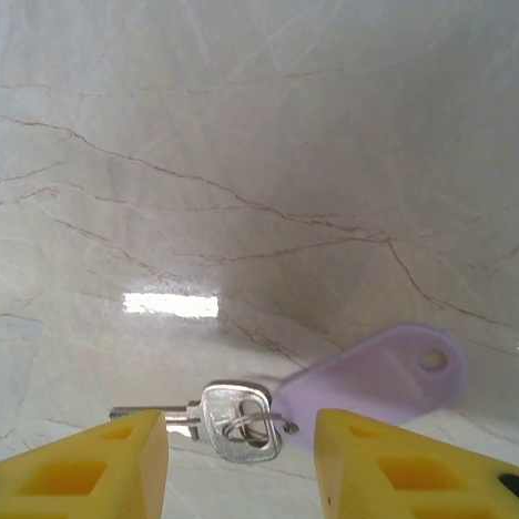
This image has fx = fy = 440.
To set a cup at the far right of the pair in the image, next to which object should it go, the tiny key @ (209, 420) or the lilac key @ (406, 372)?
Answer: the lilac key
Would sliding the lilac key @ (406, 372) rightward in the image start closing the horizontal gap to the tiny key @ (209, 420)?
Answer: no
